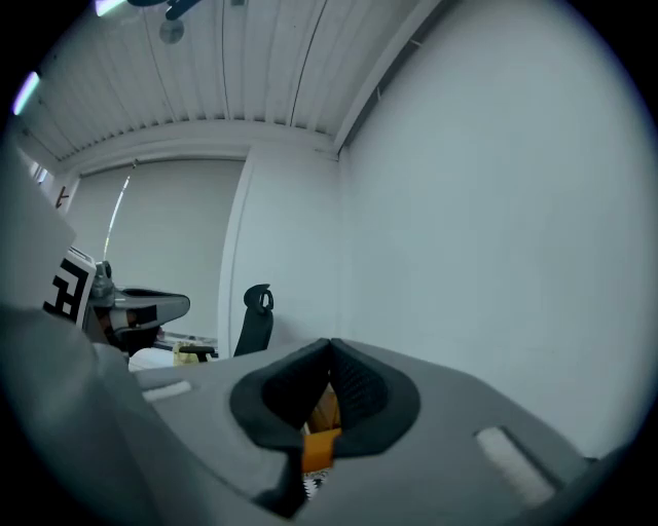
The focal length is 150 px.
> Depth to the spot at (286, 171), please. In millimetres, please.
1537mm
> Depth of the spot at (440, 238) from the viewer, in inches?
20.9in
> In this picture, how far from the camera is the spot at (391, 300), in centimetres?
74.2cm
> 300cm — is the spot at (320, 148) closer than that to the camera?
Yes
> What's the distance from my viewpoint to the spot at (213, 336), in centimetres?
113.5cm
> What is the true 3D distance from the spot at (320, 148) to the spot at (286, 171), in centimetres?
61.5cm
